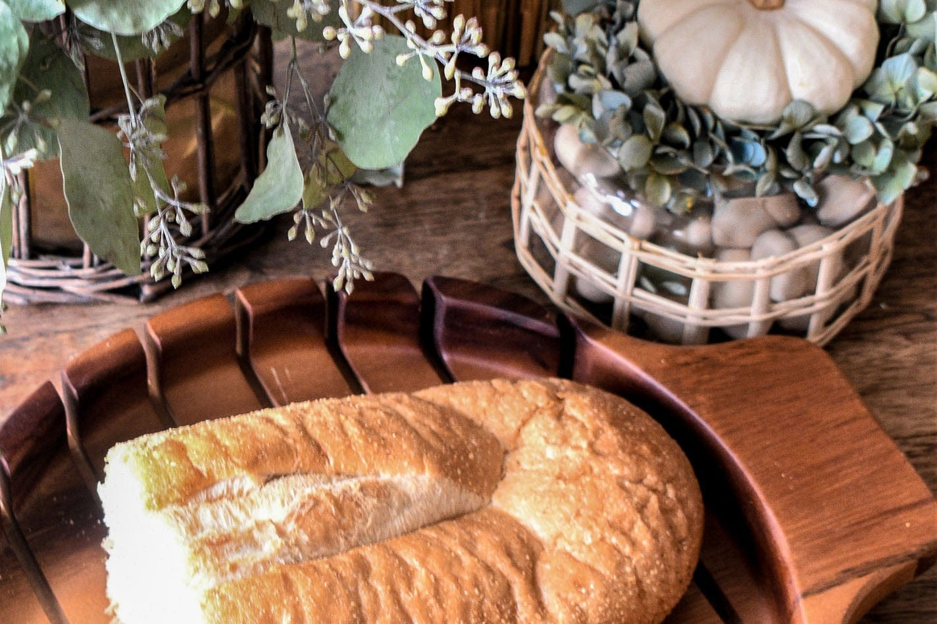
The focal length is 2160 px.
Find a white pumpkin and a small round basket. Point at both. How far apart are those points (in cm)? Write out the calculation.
White pumpkin: pixel (760, 16), depth ≈ 72.0 cm
Small round basket: pixel (688, 277), depth ≈ 73.8 cm
Offset in the image plane ≈ 8.7 cm
Depth offset = 73.8 - 72.0 = 1.8 cm
Distance = √(offset in the image plane² + depth offset²) = √(8.7² + 1.8²) = 8.9 cm
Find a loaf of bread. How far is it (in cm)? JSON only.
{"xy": [374, 584], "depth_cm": 65.6}
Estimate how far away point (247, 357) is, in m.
0.76
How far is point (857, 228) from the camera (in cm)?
72.5
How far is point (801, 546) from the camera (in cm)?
69.1
